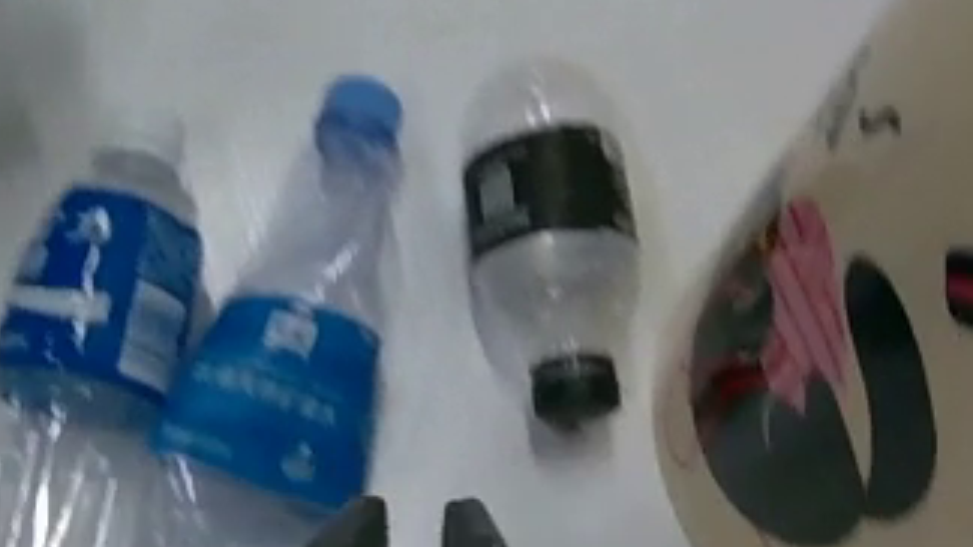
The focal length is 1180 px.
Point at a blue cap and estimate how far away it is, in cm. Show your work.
Pixel: (361, 109)
Edges: (325, 100), (401, 116)
Apparent span = √((401 − 325)² + (116 − 100)²) = 78 px
Real span ≈ 3.0 cm
Distance from the camera = focal length × real span ÷ apparent span = 1180 × 3.0 ÷ 78 = 45.4 cm
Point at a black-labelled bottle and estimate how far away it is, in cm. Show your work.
Pixel: (548, 199)
Edges: (537, 60), (568, 431)
Apparent span = √((568 − 537)² + (431 − 60)²) = 372 px
Real span ≈ 14.2 cm
Distance from the camera = focal length × real span ÷ apparent span = 1180 × 14.2 ÷ 372 = 45.0 cm
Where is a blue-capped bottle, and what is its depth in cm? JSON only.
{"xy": [268, 425], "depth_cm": 38.7}
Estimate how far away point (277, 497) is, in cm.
39.2
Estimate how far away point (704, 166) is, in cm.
50.0
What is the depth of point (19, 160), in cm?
46.8
